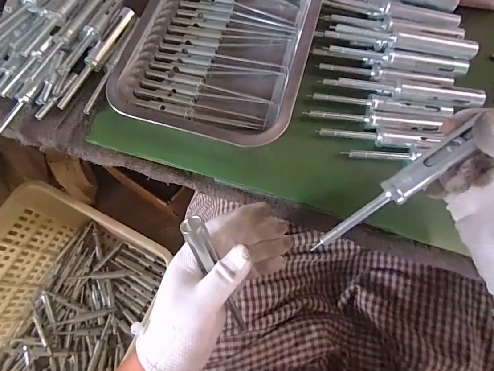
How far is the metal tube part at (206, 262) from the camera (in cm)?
27.5
